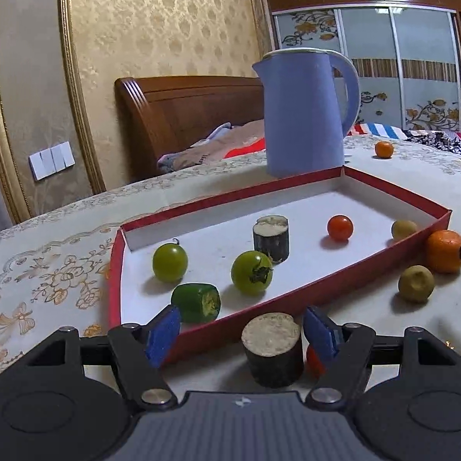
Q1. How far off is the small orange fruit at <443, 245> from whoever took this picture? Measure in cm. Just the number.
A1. 20.8

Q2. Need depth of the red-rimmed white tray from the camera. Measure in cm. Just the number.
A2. 19.0

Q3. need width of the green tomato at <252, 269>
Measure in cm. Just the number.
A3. 3.2

